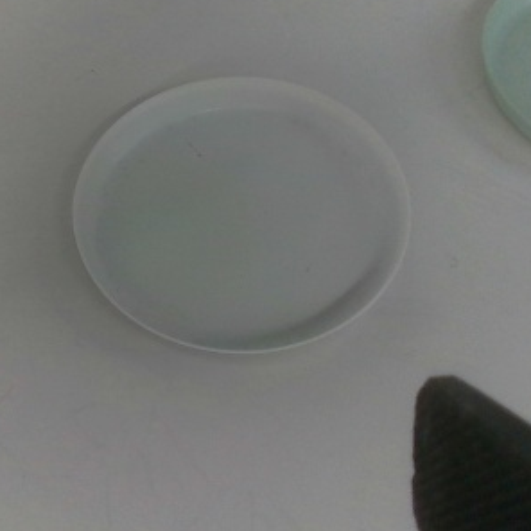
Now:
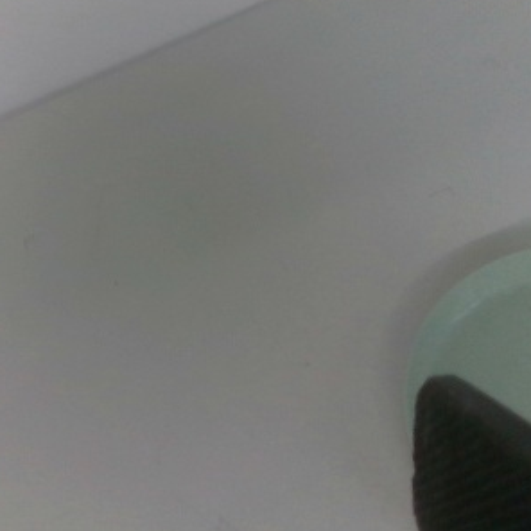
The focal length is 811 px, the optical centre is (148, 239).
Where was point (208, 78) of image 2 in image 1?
out of view
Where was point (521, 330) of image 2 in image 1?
[153, 167]
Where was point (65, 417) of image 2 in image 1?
out of view
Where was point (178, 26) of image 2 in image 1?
out of view
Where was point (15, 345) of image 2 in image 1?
out of view
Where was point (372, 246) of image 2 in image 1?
[19, 130]
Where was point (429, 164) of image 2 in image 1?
[61, 56]
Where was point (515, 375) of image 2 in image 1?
[154, 203]
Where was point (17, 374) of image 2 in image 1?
out of view
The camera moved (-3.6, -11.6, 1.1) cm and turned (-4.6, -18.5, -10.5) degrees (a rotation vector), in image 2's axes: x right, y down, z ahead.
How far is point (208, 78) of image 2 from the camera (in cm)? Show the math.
In image 1: out of view, so can't triangulate
Depth ≈ 61.5 cm
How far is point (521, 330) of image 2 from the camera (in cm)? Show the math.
In image 1: (153, 167)
Lens distortion: small
With the camera's turn undone = (153, 167) rotated by (4.6, 18.5, 10.5) degrees = (446, 122)
Parallax in y = 122 - 330 = -208 px
Pixels from centre = 122 - 239 = -117 px
Depth = (focal length * move down - pixels from centre * move ahead) / parallax = (811 * (-11.6) - (-117) * 1.1) / (-208) = (-9407.6 - (-128.7)) / (-208) = -9278.9 / (-208) = 44.6 cm
